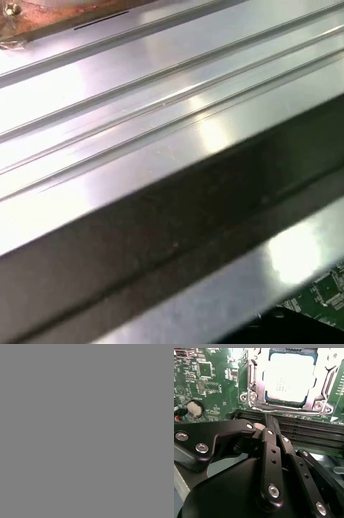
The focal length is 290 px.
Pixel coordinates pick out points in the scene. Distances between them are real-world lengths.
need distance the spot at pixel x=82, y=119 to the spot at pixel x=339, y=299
0.219 meters
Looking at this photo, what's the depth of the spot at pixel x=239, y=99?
0.223 meters
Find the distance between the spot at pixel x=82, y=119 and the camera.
0.209 meters
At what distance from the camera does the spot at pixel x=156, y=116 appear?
0.215 meters
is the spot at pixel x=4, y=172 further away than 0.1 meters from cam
yep
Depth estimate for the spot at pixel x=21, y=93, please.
0.205 meters
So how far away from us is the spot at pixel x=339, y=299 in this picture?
0.183 meters
